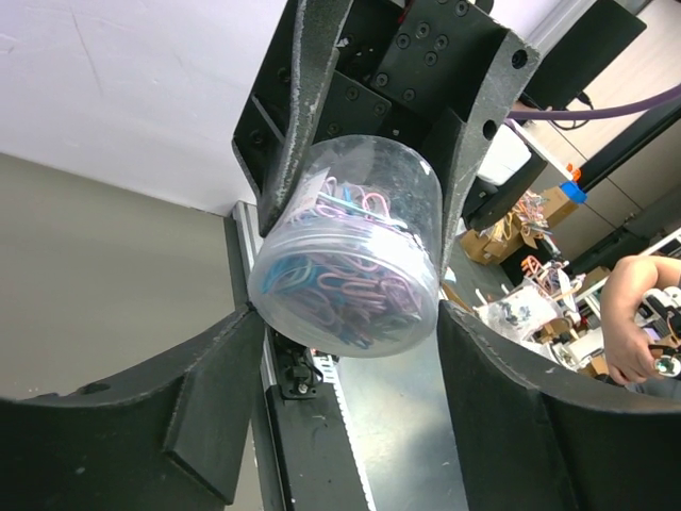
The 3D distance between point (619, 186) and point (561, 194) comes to 0.673 m.
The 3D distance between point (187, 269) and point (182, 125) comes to 0.237 m.
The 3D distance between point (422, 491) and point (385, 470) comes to 0.076 m.
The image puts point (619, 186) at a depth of 4.225 m.
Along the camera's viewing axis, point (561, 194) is 4.129 m out.
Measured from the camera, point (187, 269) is 0.637 m away.
